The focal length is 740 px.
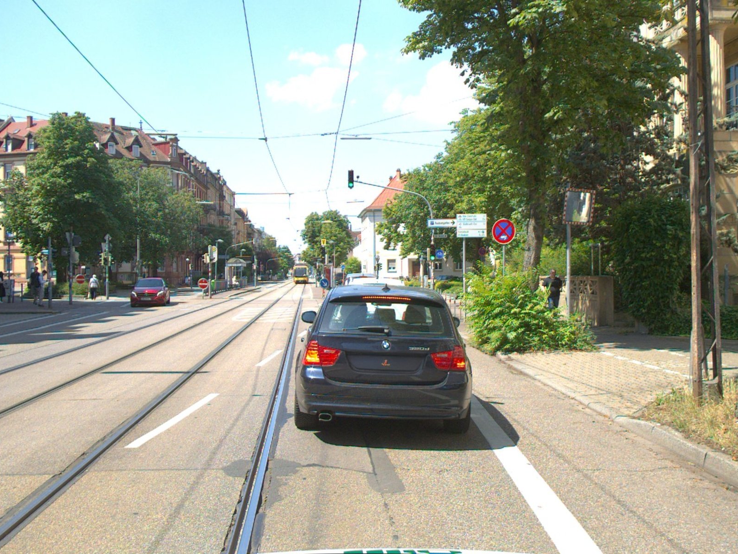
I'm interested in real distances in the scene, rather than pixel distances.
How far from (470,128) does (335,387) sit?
40023mm

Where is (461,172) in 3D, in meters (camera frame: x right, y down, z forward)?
(5.59, -6.05, 45.22)

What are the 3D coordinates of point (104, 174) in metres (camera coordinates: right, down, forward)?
(-20.48, -7.57, 57.34)

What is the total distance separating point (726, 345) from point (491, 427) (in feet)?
9.20

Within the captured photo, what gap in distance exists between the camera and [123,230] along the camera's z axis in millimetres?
62684

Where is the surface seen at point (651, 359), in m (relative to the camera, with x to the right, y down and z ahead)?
(5.14, 1.43, 13.63)

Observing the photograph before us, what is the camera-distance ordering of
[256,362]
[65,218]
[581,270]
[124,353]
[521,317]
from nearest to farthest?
[256,362] < [124,353] < [521,317] < [581,270] < [65,218]

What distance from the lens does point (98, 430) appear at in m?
7.37

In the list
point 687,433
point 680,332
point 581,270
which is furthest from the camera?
point 581,270

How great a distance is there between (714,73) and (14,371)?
1110 cm

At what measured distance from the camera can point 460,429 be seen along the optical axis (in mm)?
7364

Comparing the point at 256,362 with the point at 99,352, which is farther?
the point at 99,352

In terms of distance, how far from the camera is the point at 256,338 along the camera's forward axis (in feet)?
59.9

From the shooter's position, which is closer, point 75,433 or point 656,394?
point 75,433

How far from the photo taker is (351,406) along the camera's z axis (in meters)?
6.63

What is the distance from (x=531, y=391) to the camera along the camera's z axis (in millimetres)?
10785

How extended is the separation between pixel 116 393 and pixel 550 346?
9210 mm

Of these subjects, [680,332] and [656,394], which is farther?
[680,332]

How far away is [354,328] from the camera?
6865mm

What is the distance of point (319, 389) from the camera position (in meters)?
6.63

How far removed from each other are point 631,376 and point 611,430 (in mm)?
4217

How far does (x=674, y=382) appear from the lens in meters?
10.9

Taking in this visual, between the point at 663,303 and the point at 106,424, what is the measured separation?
14.4m
